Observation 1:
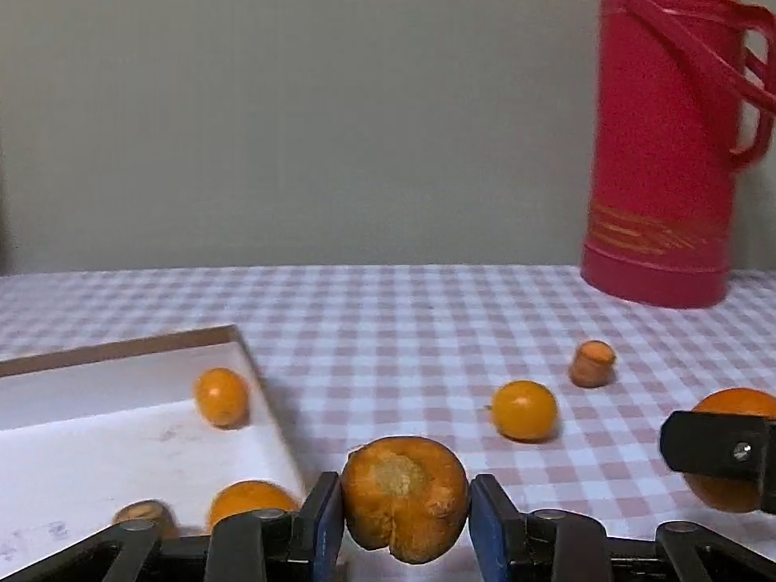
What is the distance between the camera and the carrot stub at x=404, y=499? The depth of the carrot stub at x=404, y=499 is 142mm.
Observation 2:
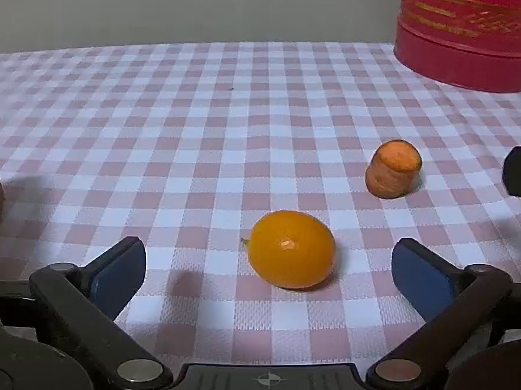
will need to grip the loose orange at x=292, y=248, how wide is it For the loose orange at x=292, y=248, the width is 37mm.
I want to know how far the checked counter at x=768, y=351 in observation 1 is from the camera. From where the picture was taken, the checked counter at x=768, y=351 in observation 1 is about 426mm away.
